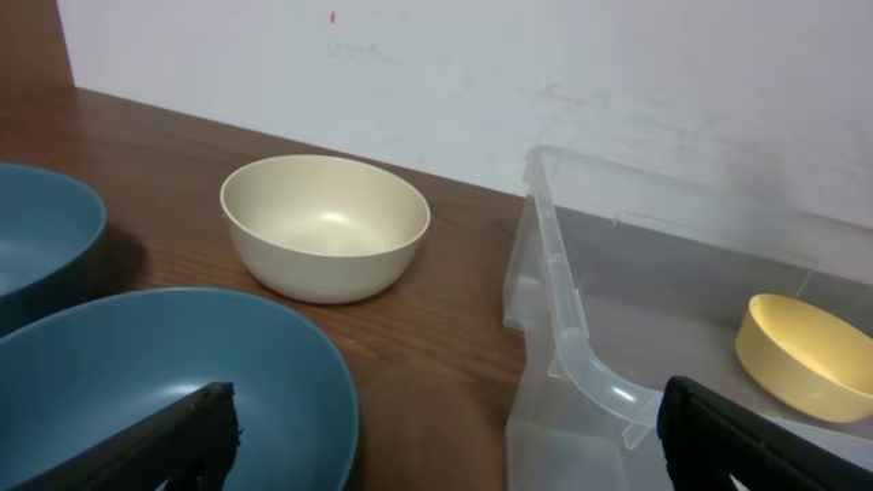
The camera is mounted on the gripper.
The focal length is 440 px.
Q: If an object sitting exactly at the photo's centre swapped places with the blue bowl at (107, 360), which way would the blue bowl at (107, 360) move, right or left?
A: Right
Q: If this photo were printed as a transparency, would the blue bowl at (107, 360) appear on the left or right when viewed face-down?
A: Right
